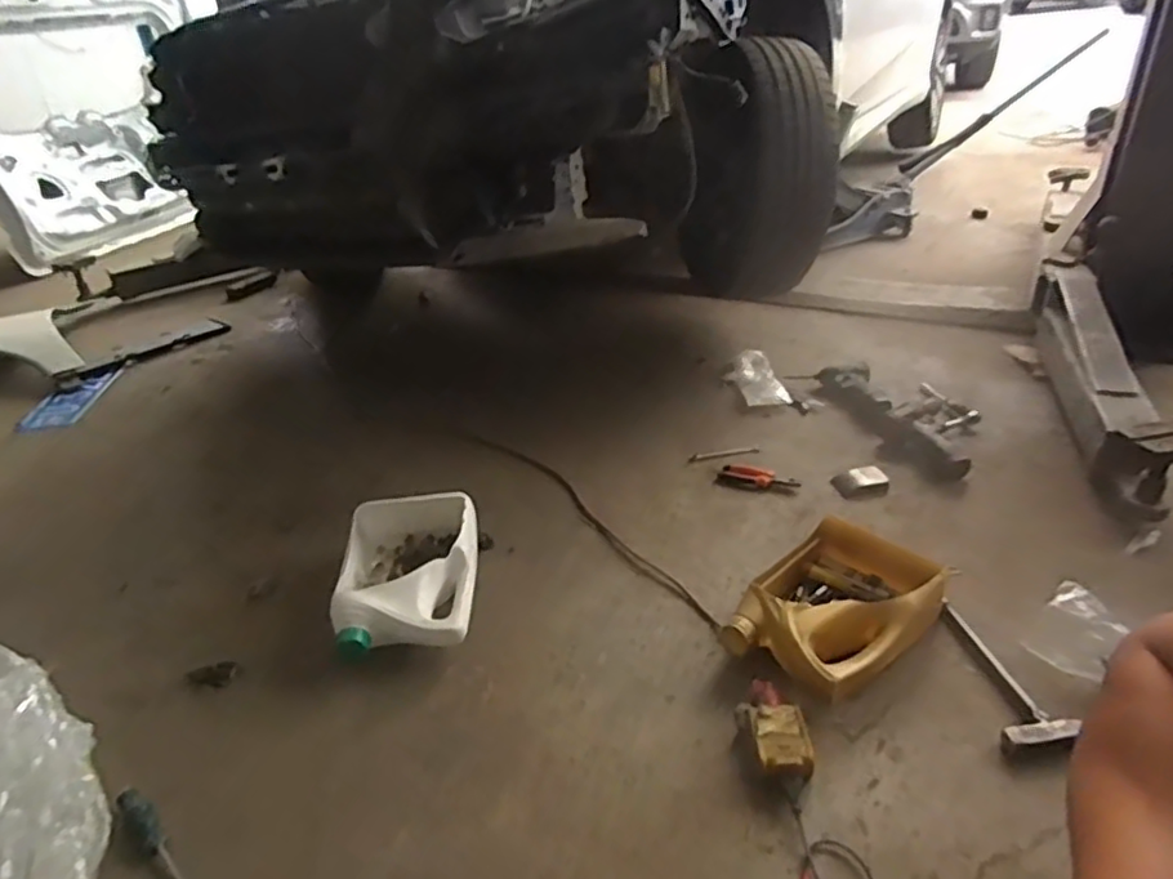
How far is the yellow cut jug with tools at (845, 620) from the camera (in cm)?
106.1
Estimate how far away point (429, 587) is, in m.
1.123
